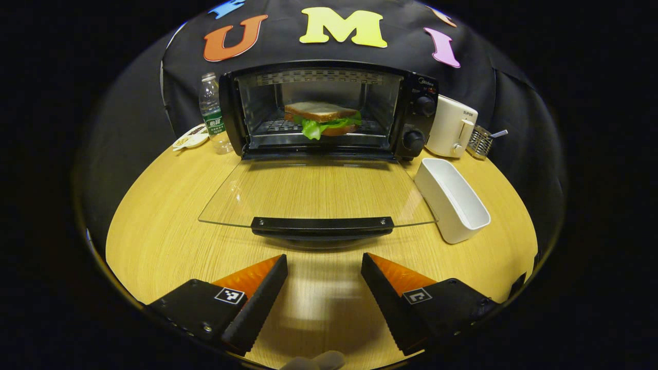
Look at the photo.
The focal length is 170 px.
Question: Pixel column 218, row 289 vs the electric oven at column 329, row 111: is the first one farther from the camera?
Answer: no

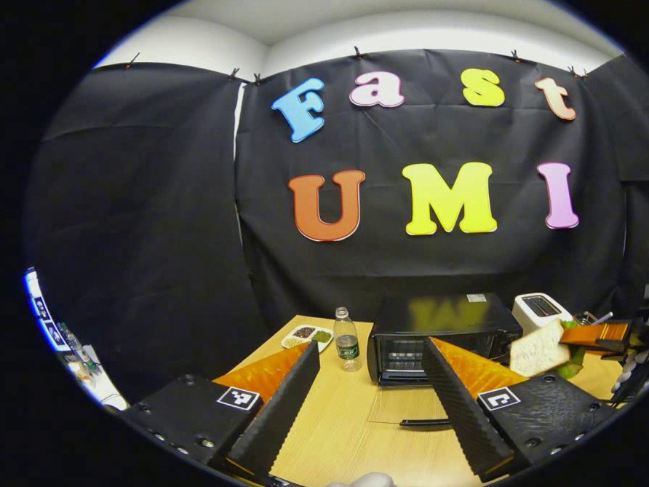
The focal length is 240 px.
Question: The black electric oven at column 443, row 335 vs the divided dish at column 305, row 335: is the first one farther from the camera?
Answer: no

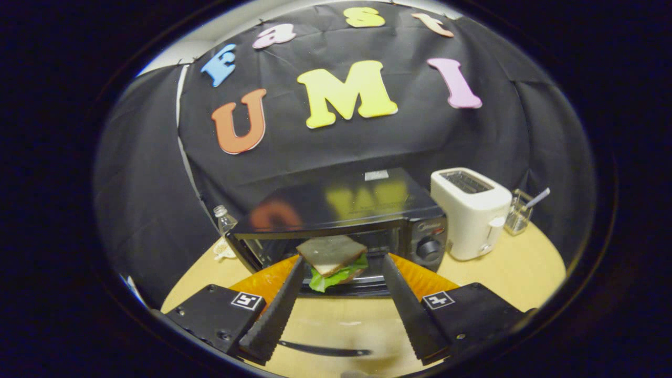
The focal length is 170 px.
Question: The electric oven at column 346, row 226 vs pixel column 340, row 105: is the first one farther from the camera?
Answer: no

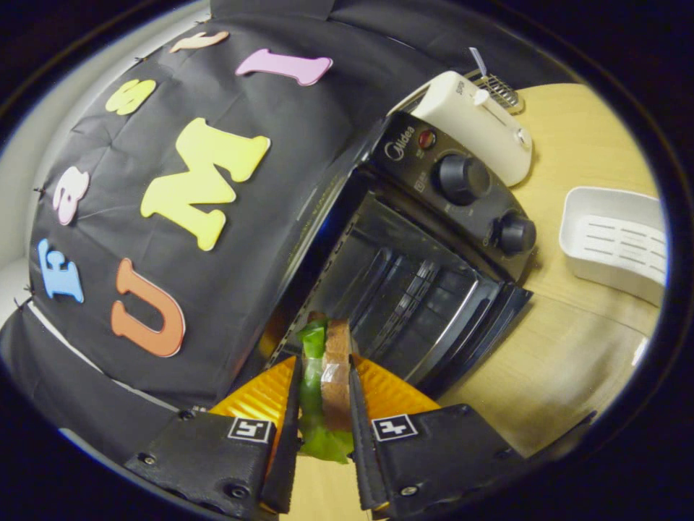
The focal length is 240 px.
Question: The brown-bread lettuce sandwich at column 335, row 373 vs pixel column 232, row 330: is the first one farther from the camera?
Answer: no

